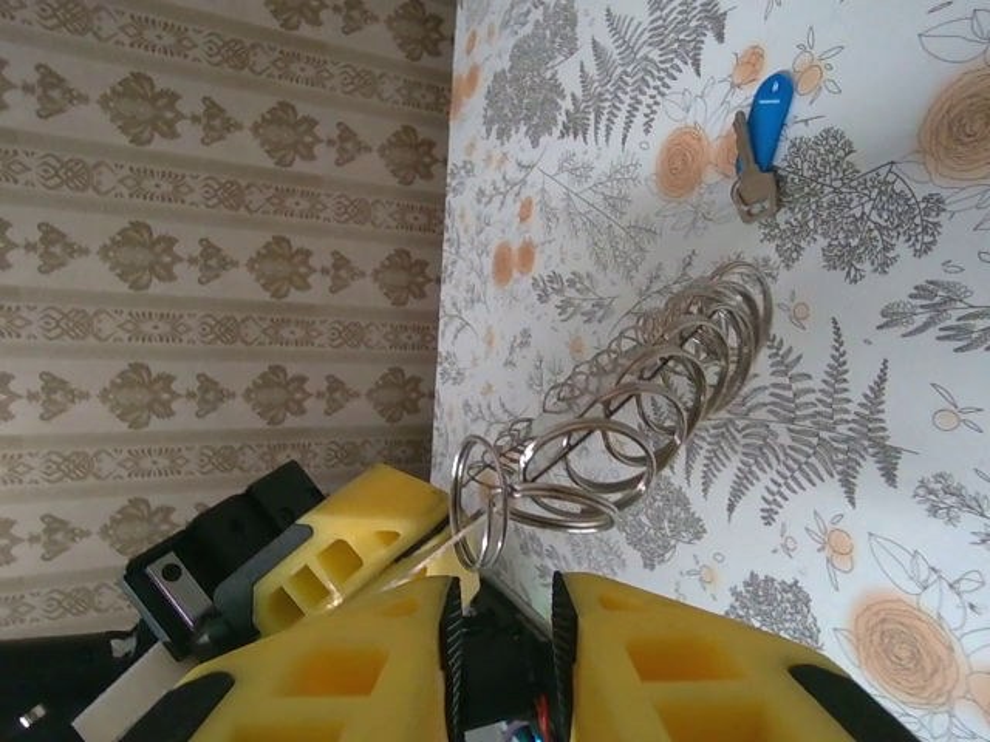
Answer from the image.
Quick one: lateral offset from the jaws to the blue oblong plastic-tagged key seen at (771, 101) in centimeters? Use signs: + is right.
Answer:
12.7
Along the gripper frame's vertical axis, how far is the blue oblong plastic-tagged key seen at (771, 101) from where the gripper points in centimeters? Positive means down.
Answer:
-6.8
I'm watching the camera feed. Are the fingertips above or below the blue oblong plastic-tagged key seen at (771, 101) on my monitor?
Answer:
below
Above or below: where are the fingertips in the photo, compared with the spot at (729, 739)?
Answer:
above
